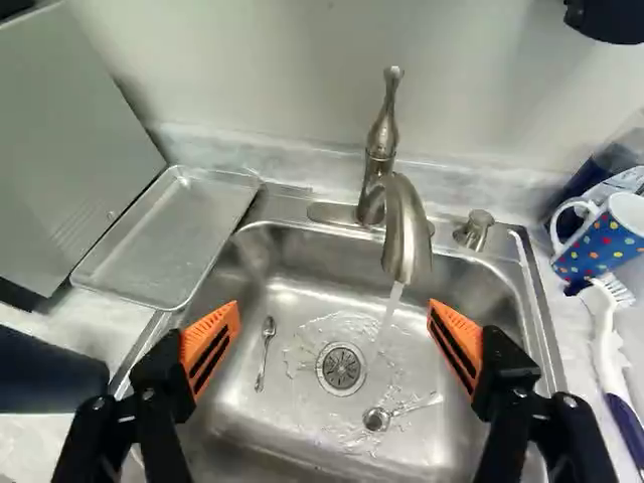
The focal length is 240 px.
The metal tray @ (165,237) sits 47.0 centimeters from the camera.
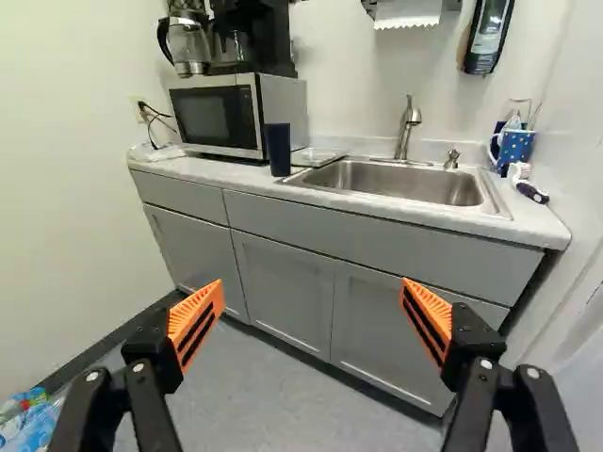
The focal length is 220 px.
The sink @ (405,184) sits 87.5 centimeters from the camera.
